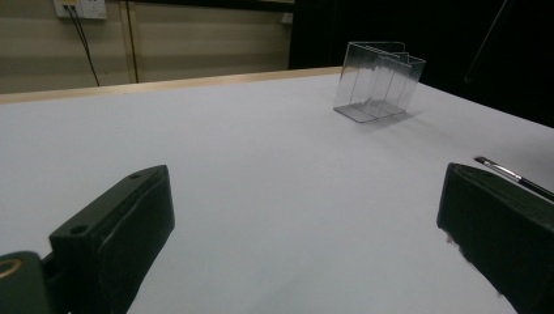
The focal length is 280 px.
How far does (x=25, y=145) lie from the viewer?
0.866 ft

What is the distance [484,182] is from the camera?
7.7cm

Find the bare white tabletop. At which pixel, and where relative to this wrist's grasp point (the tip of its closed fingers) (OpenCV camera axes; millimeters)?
(261, 162), offset (-26, -2, 180)

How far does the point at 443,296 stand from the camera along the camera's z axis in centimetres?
18.9

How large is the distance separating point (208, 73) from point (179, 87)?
1227mm

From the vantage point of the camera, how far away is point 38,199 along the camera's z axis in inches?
8.36

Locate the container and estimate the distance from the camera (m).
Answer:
(378, 81), 0.382 m

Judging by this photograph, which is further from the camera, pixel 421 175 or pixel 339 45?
pixel 339 45

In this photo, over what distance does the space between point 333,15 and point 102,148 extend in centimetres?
128.3

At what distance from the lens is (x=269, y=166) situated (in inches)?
11.39

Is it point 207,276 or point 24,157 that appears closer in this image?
point 207,276

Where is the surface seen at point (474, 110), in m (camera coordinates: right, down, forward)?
(0.374, -0.089, 0.533)

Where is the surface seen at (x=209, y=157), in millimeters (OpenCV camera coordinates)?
(-69, 0, 290)

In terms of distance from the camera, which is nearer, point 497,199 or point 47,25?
point 497,199

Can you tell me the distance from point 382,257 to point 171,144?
0.748 feet

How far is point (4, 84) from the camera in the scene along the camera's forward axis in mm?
1110

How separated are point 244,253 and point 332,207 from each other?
0.301 ft

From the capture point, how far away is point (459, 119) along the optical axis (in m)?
0.482

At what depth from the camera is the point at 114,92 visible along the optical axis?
1.467ft
